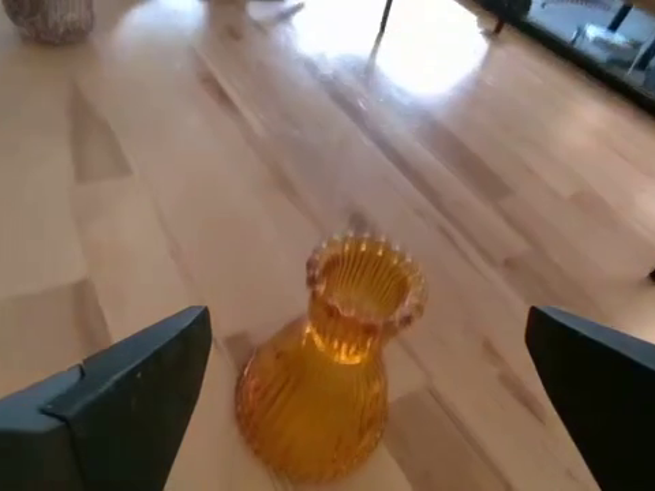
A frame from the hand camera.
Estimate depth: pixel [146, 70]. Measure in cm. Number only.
35.5

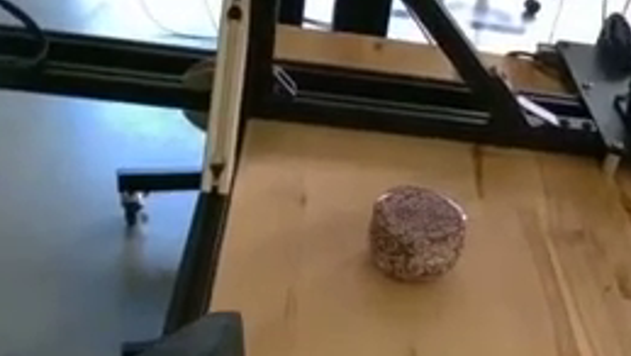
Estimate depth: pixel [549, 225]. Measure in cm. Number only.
57.6

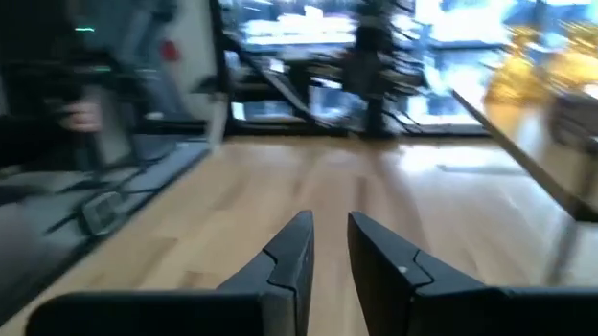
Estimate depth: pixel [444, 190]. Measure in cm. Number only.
48.0

